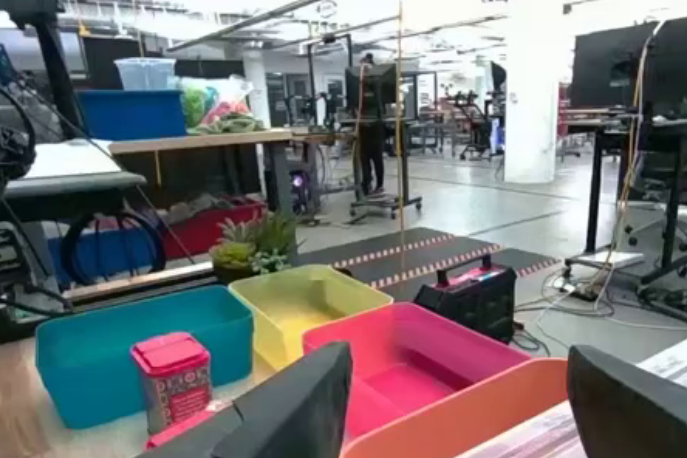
camera range to the red box at pixel column 170, row 358: 384 mm
lateral correction for the red box at pixel column 170, row 358: Left
